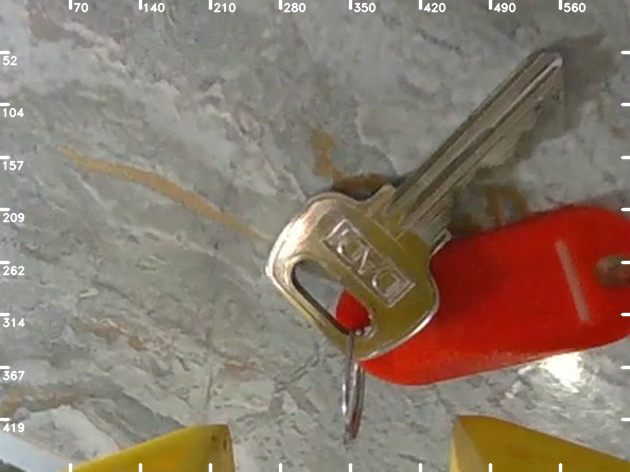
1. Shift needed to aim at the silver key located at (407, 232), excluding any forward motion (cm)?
right by 0.9, up by 2.4
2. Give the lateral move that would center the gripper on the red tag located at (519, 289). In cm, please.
right by 2.6
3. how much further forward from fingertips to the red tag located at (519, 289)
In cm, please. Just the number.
1.5
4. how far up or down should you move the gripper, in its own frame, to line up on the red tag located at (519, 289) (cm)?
up by 1.7
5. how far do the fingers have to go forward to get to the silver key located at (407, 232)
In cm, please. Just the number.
1.8
